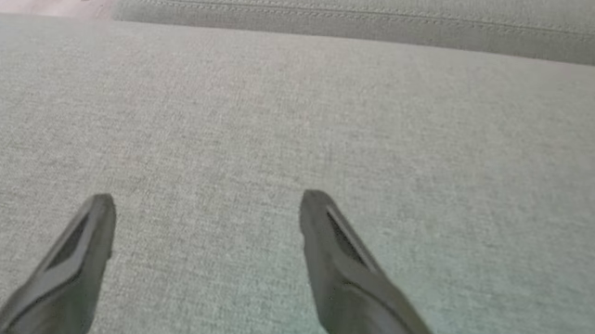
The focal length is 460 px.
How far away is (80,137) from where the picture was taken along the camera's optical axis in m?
0.183

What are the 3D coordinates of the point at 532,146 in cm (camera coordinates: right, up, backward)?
(10.0, 0.9, -22.2)

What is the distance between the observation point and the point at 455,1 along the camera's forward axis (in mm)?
458

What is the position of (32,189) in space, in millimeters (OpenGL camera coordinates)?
(-99, -9, -157)

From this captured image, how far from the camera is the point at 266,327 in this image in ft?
0.432

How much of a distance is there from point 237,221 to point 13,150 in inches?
3.96

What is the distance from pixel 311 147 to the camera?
198 millimetres

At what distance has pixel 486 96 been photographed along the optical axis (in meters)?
0.258

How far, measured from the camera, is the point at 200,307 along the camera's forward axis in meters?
0.133

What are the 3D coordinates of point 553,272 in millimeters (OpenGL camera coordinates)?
(81, -34, -165)

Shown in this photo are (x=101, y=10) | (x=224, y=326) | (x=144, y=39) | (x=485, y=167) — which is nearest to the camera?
(x=224, y=326)

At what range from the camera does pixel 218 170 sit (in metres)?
0.178

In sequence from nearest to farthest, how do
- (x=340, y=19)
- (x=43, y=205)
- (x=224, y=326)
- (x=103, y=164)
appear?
(x=224, y=326)
(x=43, y=205)
(x=103, y=164)
(x=340, y=19)

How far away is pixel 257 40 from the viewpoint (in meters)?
0.303

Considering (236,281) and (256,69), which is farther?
(256,69)

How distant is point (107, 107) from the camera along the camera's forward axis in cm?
20.4

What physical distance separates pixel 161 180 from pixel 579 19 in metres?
0.443

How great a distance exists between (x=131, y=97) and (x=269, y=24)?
10.57 inches

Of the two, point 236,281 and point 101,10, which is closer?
point 236,281

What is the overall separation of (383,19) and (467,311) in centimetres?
35.6

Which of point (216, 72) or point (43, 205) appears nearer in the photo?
point (43, 205)

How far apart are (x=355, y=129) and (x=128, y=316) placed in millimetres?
129

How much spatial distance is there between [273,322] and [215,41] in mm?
207
